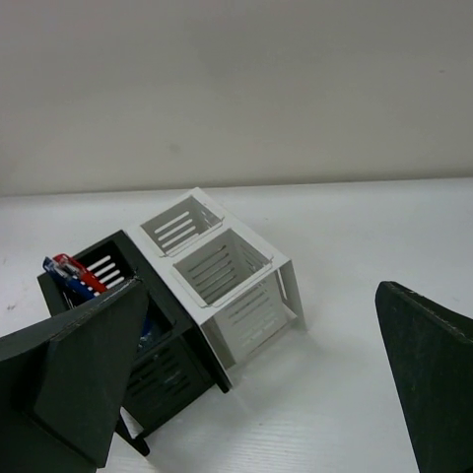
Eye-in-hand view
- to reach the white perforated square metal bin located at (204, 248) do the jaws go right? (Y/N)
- N
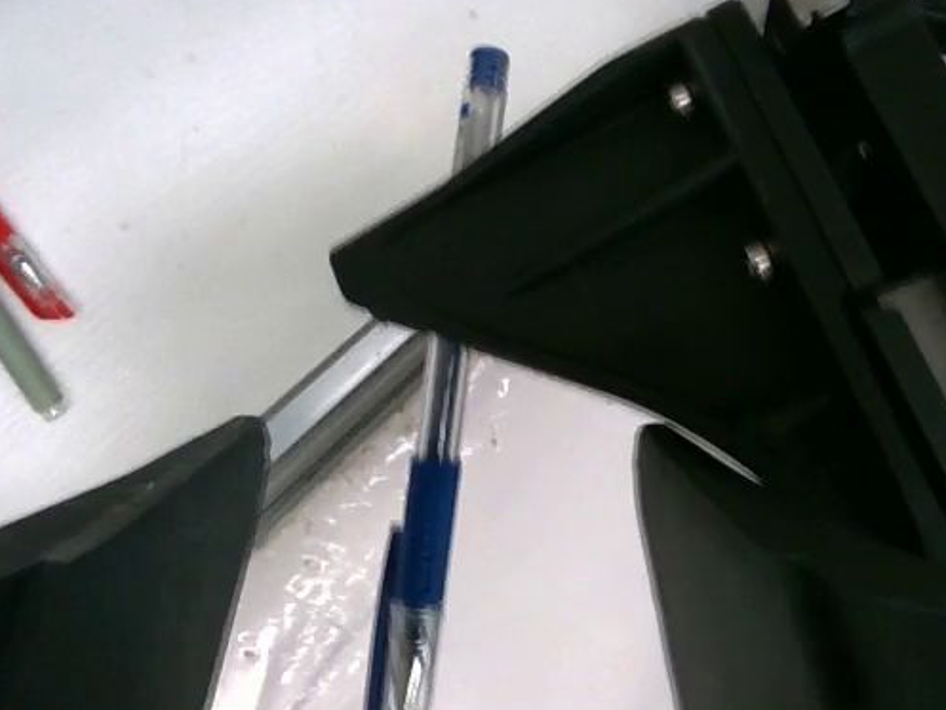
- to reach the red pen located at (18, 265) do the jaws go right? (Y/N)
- N
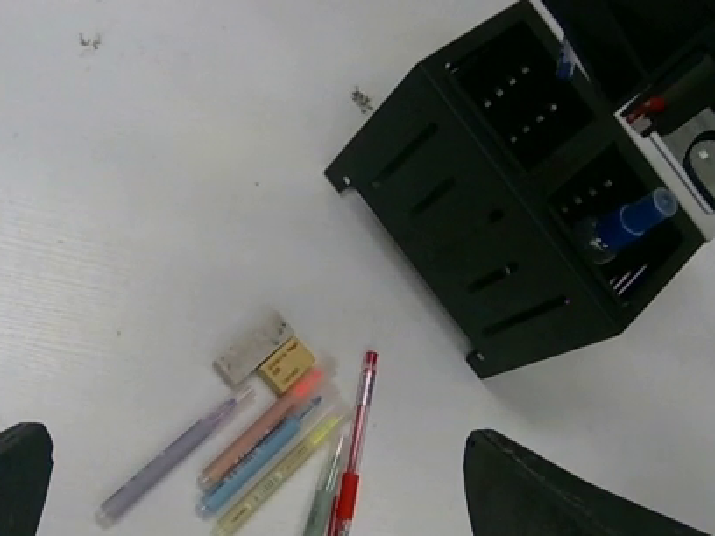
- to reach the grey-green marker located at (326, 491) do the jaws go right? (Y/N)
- Y
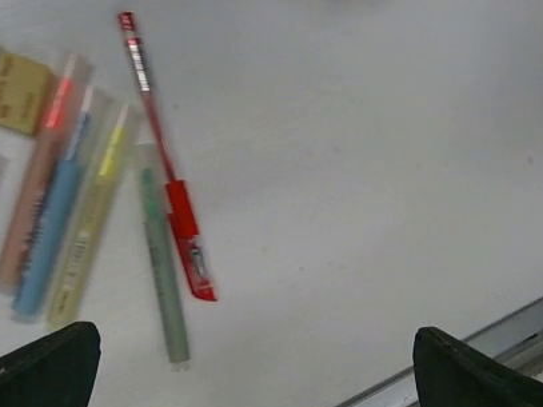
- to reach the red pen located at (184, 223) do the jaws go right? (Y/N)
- N
